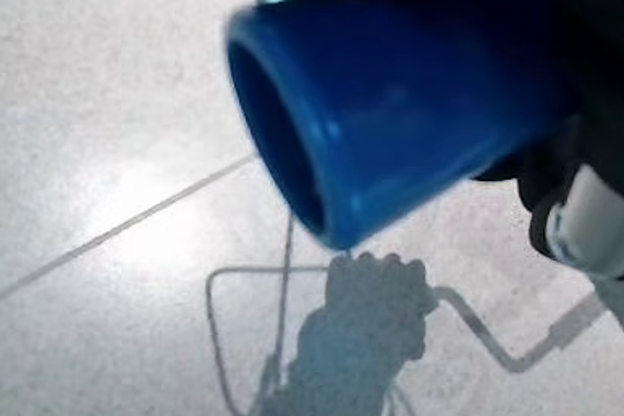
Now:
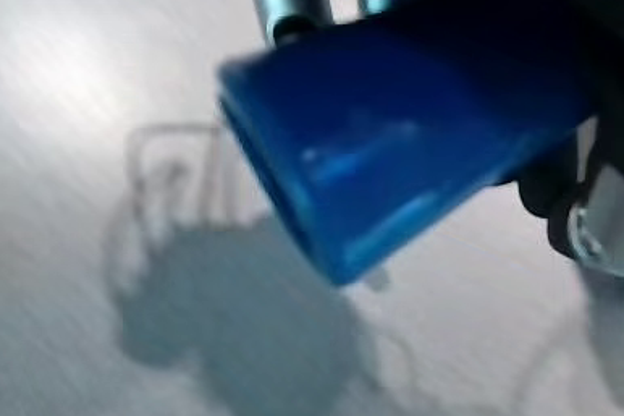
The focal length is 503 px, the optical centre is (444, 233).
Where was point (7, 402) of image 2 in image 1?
out of view
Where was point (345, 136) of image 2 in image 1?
moved
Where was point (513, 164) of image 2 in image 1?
on the gripper
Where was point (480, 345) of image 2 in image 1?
out of view
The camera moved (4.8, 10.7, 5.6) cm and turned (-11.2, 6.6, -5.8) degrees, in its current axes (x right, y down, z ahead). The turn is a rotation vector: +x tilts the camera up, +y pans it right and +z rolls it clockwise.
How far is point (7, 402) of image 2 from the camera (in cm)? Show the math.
Match in image 1: out of view, so can't triangulate
Depth by eye ≈ 28.7 cm
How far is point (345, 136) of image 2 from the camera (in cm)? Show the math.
Match in image 1: it moved, so can't triangulate
Depth by eye ≈ 7.9 cm
